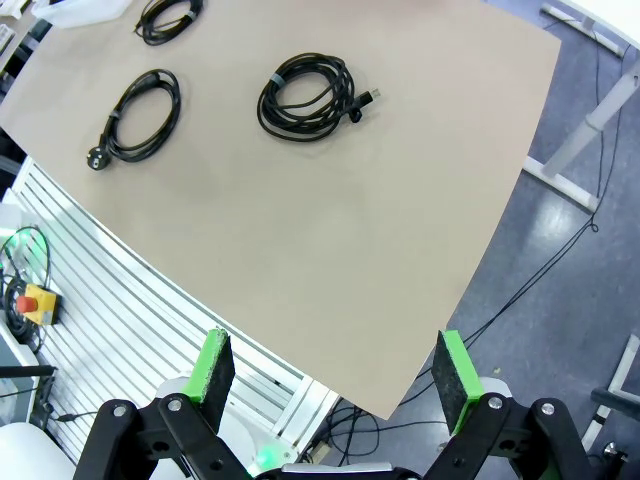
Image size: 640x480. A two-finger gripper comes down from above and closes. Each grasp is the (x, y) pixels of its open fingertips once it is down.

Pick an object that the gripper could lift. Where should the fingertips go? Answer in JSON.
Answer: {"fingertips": [[309, 106], [361, 80]]}

